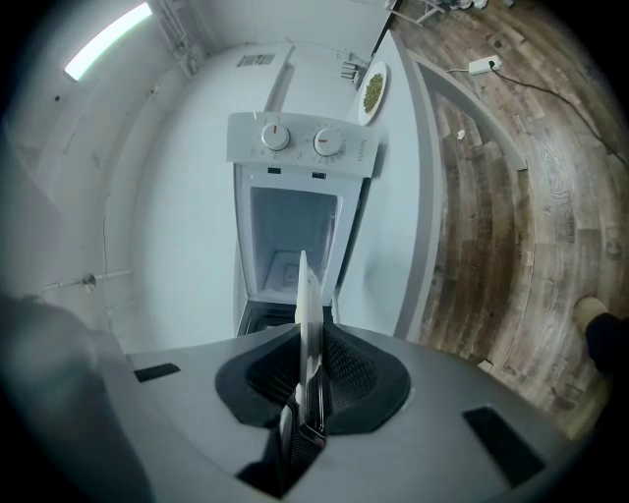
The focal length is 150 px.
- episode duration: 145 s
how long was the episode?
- The episode lasted 145 s.
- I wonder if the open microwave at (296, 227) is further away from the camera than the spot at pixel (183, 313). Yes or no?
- no
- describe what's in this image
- A fisheye wrist view shows a gripper in front of a white microwave with its door open, on a white surface, with a plate of green bits nearby and a wood-look floor to the right.
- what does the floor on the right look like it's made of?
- wood or wood-look planks
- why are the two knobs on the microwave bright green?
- They aren't green, both knobs are white with reddish marks.
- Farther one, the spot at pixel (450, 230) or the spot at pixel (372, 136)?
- the spot at pixel (450, 230)
